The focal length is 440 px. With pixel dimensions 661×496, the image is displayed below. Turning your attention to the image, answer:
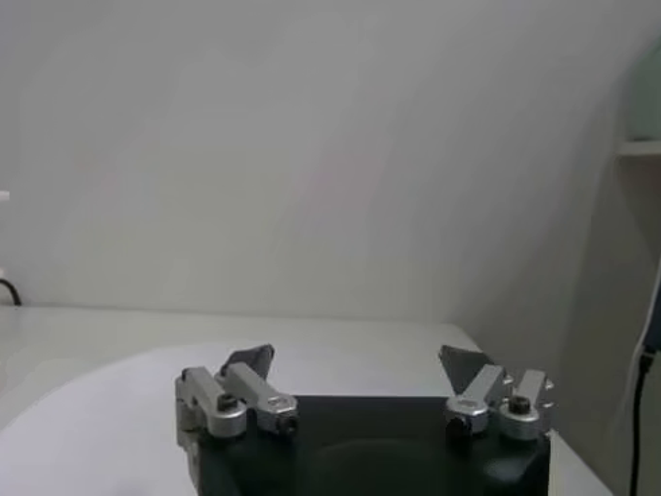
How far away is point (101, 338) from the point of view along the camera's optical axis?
548 mm

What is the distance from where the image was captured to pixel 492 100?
61.7 cm

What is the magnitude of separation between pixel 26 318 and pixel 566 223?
0.785 metres

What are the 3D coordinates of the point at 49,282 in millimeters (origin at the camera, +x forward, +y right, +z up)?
(645, -410, -50)

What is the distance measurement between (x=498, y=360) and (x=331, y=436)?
645mm

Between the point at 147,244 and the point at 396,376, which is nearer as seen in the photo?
the point at 396,376

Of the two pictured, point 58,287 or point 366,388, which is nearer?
point 366,388

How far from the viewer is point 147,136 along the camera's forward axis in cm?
60.6

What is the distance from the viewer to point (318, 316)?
2.214ft

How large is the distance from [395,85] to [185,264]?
393 millimetres

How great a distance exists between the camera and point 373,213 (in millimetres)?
646

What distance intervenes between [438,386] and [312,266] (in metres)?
0.262

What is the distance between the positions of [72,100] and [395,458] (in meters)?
0.645

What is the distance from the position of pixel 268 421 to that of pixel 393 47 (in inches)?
22.39

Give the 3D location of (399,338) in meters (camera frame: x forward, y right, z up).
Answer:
(0.611, 0.096, -0.126)

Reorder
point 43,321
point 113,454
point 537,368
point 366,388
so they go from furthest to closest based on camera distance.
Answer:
1. point 537,368
2. point 43,321
3. point 366,388
4. point 113,454

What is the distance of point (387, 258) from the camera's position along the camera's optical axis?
662 mm

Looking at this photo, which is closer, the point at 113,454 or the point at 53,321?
the point at 113,454

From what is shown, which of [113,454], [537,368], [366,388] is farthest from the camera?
[537,368]

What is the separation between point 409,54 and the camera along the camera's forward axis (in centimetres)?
59.7

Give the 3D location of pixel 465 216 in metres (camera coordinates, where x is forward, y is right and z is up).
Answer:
(0.654, 0.201, 0.047)

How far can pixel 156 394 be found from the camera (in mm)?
413

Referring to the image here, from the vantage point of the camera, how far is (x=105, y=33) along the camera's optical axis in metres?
0.576
